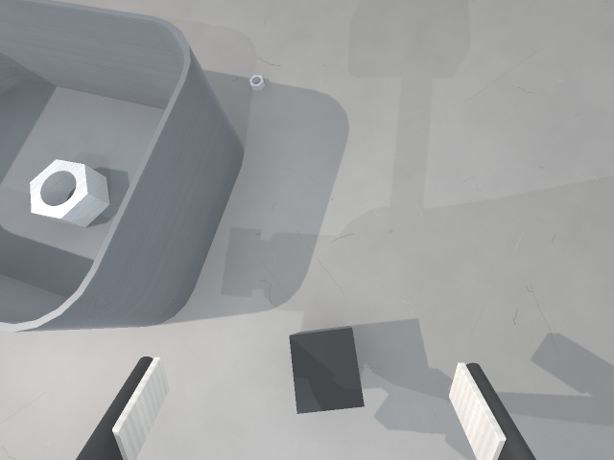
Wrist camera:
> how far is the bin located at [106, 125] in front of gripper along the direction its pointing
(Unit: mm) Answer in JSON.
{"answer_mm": 169}
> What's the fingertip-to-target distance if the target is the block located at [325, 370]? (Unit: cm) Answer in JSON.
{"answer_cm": 3.3}
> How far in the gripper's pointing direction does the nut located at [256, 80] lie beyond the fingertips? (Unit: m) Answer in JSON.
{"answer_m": 0.183}
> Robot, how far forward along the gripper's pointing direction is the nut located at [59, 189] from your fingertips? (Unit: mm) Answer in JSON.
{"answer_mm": 128}
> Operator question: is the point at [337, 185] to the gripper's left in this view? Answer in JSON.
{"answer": false}
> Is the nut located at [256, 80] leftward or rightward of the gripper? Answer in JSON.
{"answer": "left"}
